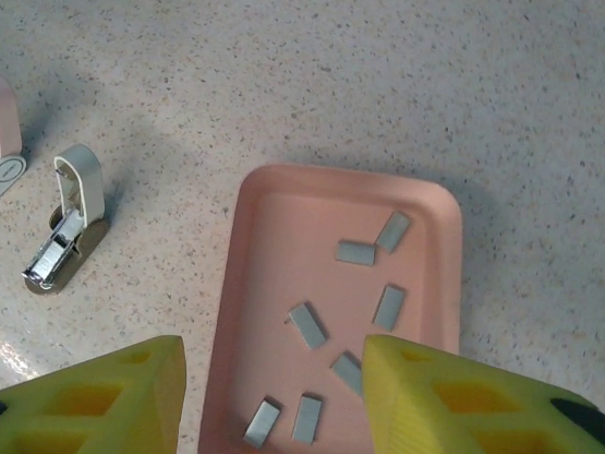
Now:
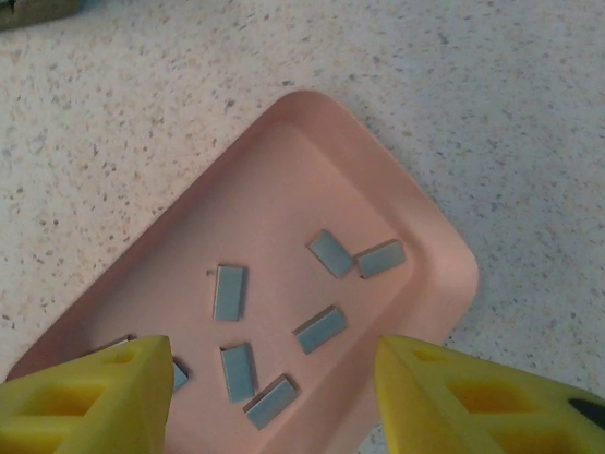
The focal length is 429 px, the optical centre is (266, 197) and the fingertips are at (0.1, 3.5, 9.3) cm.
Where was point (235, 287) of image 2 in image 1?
[309, 319]
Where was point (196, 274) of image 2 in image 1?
[279, 329]
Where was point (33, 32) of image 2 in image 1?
[94, 255]
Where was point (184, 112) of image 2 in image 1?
[203, 236]
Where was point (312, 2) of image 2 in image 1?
[230, 116]
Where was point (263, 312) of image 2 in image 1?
[340, 323]
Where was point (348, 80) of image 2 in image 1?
[285, 141]
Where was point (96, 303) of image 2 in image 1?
[230, 390]
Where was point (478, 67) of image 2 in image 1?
[362, 66]
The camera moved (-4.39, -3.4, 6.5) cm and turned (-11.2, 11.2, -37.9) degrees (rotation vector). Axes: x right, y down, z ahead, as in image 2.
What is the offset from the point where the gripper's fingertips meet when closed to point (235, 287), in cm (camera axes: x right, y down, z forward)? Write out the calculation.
Match in image 1: (309, 319)
Lens distortion: small
Corrected for the turn = (309, 319) rotated by (11.2, -11.2, 37.9) degrees = (175, 213)
Disparity in y = 213 − 287 = -74 px
Pixels from centre = 213 − 197 = 16 px
Depth = (focal length × move down − pixels from centre × move ahead) / disparity = (429 × (-3.4) − 16 × 6.5) / (-74) = (-1458.6 − 104) / (-74) = -1562.6 / (-74) = 21.1 cm
Right of the camera = (x − centre x) × depth / focal length = (235 − 266) × 21.1 / 429 = -1.5 cm
Down from the camera = (y − centre y) × depth / focal length = (287 − 197) × 21.1 / 429 = 4.4 cm
From the fingertips = (right, down, depth) − fingertips = (-1.5, 4.4, 21.1) − (0.1, 3.5, 9.3) = (-1.6, 0.9, 11.8) cm
Would closing now pinch that exact spot? no
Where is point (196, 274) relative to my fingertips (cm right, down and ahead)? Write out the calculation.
Match in image 1: (279, 329)
Lens distortion: small
Corrected for the turn = (279, 329) rotated by (11.2, -11.2, 37.9) degrees = (144, 203)
Disparity in y = 203 − 274 = -71 px
Pixels from centre = 203 − 197 = 6 px
Depth = (focal length × move down − pixels from centre × move ahead) / disparity = (429 × (-3.4) − 6 × 6.5) / (-71) = (-1458.6 − 39) / (-71) = -1497.6 / (-71) = 21.1 cm
Right of the camera = (x − centre x) × depth / focal length = (196 − 266) × 21.1 / 429 = -3.4 cm
Down from the camera = (y − centre y) × depth / focal length = (274 − 197) × 21.1 / 429 = 3.8 cm
From the fingertips = (right, down, depth) − fingertips = (-3.4, 3.8, 21.1) − (0.1, 3.5, 9.3) = (-3.5, 0.3, 11.8) cm
Would closing now pinch that exact spot? no
